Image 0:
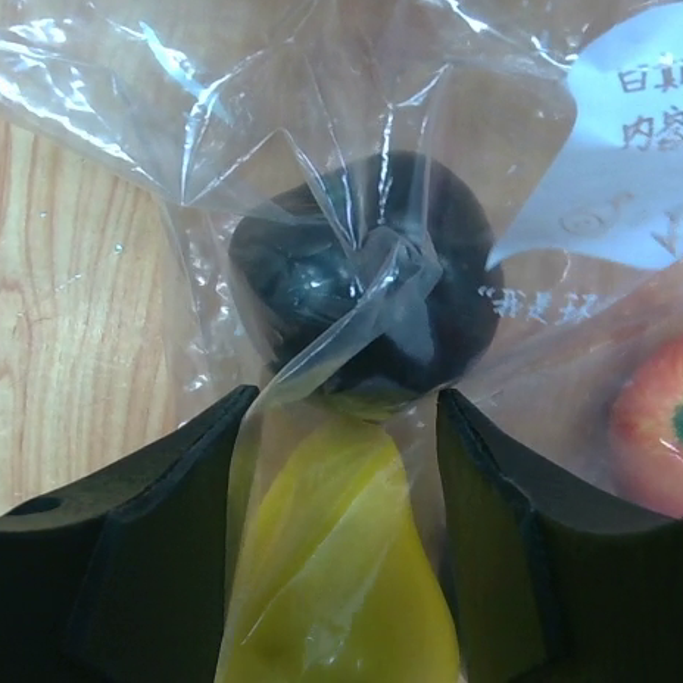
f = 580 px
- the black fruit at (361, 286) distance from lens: 12.5 cm.
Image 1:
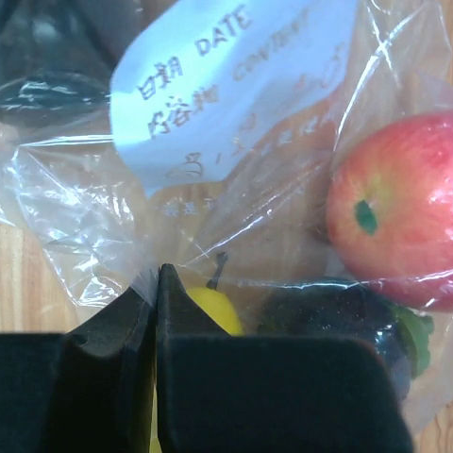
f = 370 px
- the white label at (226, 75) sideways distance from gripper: 1.9 cm right.
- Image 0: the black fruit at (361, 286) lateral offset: 0.4 cm right.
